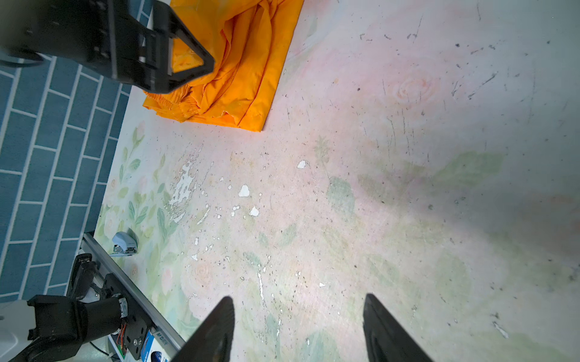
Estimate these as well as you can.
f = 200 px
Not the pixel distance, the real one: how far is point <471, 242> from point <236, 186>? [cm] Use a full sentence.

The vector from point <471, 242> to point <236, 186> has a length of 28.1 centimeters.

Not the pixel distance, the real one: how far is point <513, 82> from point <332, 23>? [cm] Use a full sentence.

The vector from point <513, 82> to point <332, 23> has a length of 20.3 centimeters.

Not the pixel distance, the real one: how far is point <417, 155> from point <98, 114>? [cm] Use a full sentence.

The vector from point <417, 155> to point <98, 114> has a length of 73.5 centimeters.

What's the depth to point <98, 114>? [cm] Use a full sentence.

The camera sees point <98, 114> at a depth of 53.9 centimeters.

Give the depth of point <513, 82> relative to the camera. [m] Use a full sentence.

The z-distance from the camera to point <513, 82> is 0.174 meters.

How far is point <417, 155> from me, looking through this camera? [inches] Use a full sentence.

Point <417, 155> appears at a camera distance of 8.0 inches.

